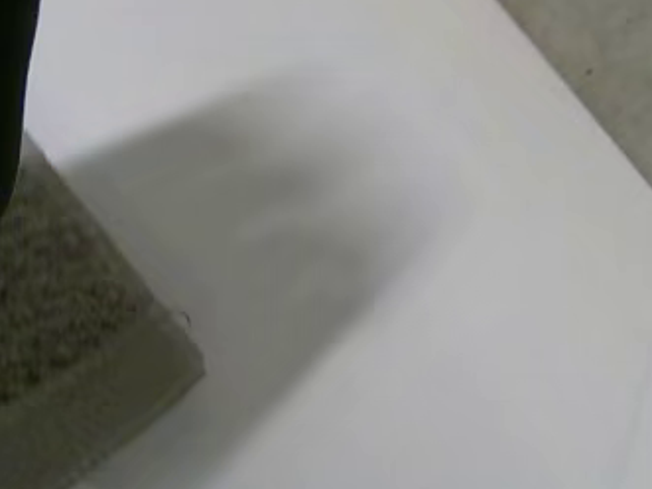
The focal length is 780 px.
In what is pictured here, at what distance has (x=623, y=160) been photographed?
540mm

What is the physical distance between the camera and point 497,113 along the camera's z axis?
1.477 ft

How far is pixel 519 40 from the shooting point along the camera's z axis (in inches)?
21.00

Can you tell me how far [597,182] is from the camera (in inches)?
19.37

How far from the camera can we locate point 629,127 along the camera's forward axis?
543 millimetres

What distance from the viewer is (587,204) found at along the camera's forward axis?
466mm

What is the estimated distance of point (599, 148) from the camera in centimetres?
52.5

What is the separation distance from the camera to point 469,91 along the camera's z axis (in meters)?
0.441

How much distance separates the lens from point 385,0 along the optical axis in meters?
0.427
